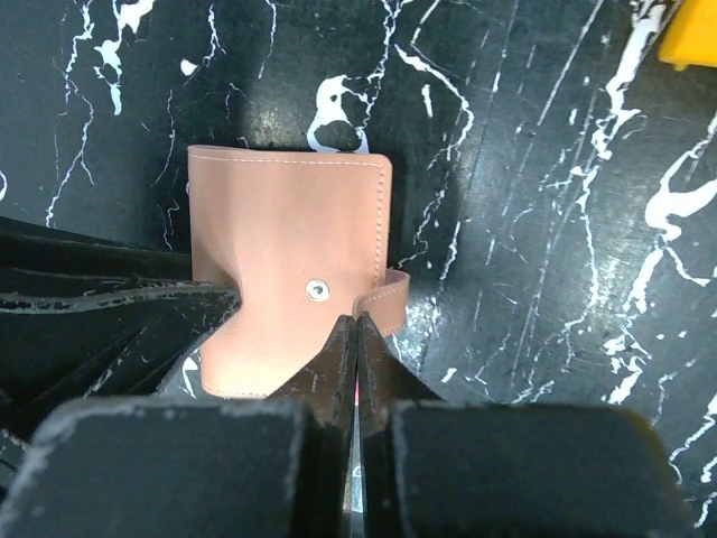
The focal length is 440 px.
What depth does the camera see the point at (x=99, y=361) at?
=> The depth is 0.134m.
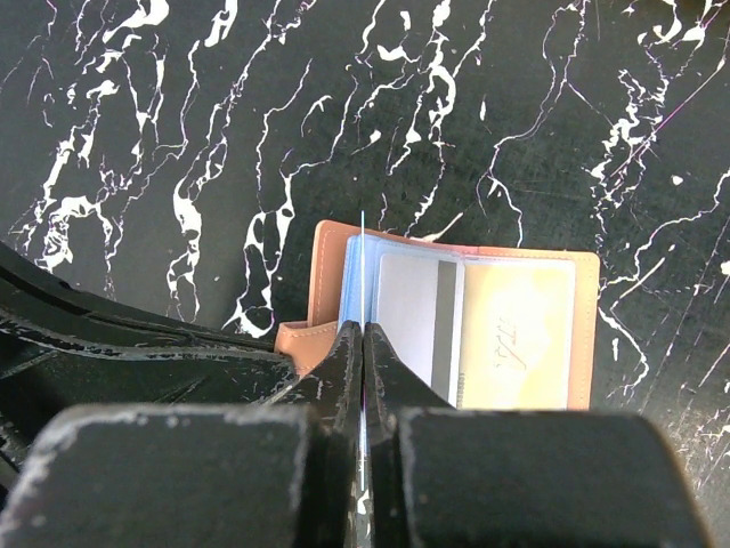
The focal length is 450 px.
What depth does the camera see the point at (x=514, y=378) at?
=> The depth is 0.223m.
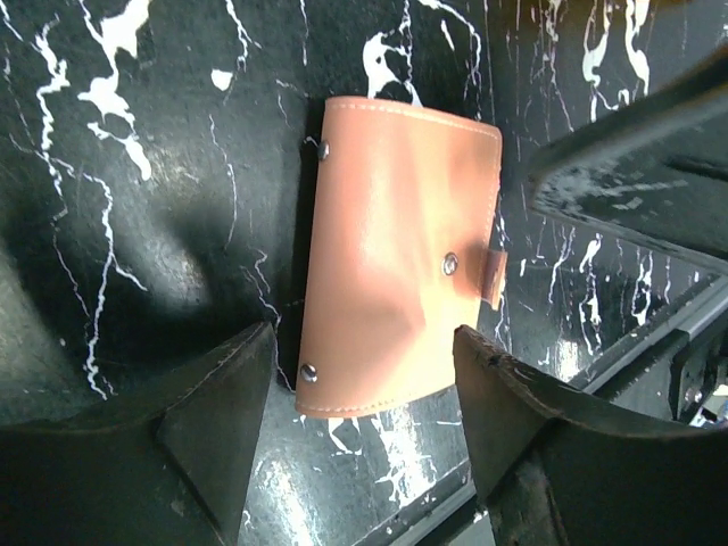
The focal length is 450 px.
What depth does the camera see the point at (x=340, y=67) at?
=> The depth is 0.147m.
